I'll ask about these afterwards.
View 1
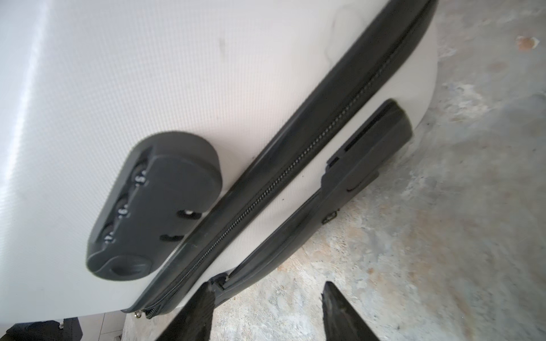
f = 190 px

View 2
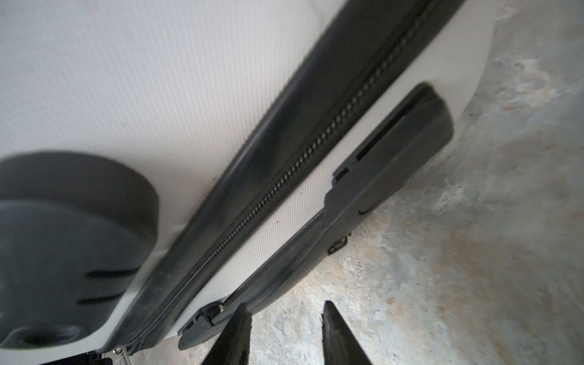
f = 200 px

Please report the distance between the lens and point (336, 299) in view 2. about 6.2 inches
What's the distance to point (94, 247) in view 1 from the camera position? about 3.1 inches
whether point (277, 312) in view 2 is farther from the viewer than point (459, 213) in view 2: yes
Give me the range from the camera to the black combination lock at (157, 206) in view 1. about 2.7 inches
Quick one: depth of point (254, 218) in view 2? about 3.1 inches
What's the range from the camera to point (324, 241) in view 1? about 7.2 inches
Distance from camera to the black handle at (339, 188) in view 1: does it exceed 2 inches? yes
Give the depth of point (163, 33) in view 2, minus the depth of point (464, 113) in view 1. -3.7 inches
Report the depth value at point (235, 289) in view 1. about 6.2 inches
